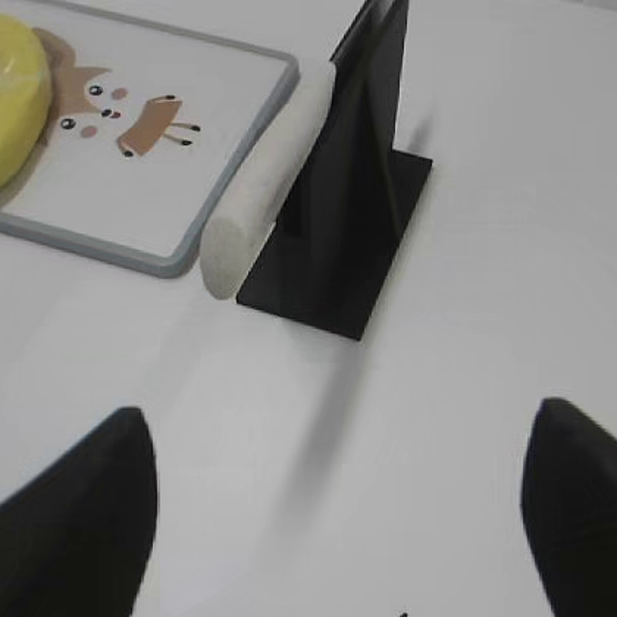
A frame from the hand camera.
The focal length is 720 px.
What's the distance between the gripper's fingertips and the board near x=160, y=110 (centimetres)?
43.7 cm
